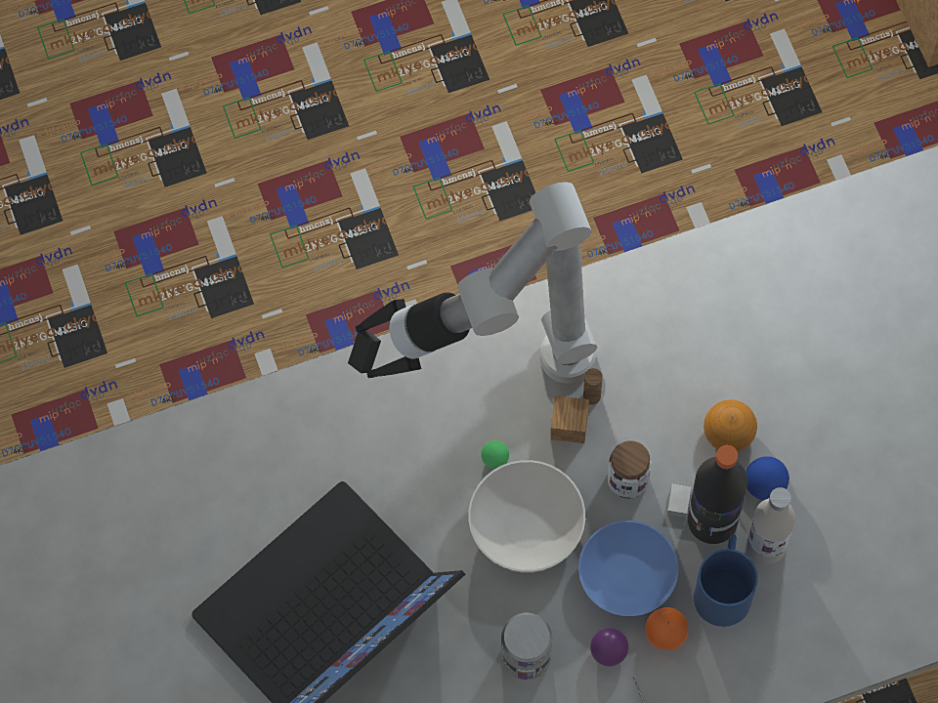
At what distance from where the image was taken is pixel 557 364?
4226 mm

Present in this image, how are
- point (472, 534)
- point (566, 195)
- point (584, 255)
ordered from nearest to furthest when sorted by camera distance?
point (566, 195) → point (472, 534) → point (584, 255)

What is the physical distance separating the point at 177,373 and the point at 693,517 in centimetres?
127.8

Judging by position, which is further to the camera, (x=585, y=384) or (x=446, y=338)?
(x=585, y=384)

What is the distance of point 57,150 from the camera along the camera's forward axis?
5.190m

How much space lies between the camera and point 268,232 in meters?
5.123

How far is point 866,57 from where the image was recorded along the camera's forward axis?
206.12 inches

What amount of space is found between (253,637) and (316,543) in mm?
171

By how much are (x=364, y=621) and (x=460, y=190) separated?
126.2 centimetres

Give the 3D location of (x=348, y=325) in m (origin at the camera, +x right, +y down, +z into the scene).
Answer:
(-0.220, -0.047, 5.054)

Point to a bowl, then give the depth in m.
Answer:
(628, 568), 4.140 m

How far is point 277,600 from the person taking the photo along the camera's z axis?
13.523ft

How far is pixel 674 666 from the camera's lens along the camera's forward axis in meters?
4.089

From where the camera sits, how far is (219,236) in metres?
5.121

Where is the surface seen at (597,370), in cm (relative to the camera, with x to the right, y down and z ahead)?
(19.4, 2.9, 416.7)

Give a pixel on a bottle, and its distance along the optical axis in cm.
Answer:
(771, 527), 400.0 cm

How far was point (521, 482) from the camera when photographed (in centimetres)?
417.7

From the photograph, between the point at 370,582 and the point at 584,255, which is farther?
the point at 584,255

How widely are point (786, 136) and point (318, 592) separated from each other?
5.042ft
